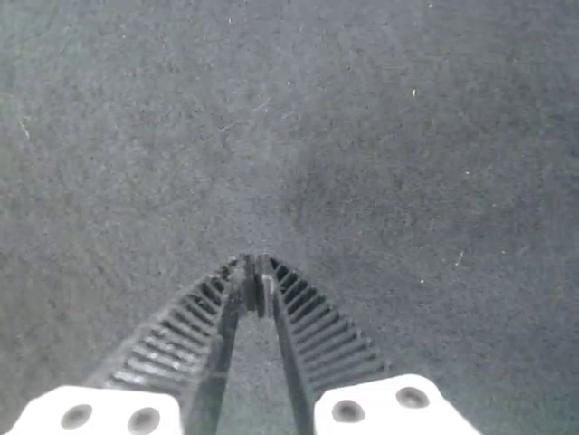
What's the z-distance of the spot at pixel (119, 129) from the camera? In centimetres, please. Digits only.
15.2
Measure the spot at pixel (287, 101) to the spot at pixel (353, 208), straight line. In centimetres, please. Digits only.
4.3
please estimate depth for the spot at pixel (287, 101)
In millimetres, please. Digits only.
141
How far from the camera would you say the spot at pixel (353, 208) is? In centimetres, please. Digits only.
14.0
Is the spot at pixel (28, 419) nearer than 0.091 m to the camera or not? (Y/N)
Y
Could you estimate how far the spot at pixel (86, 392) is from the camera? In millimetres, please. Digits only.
75
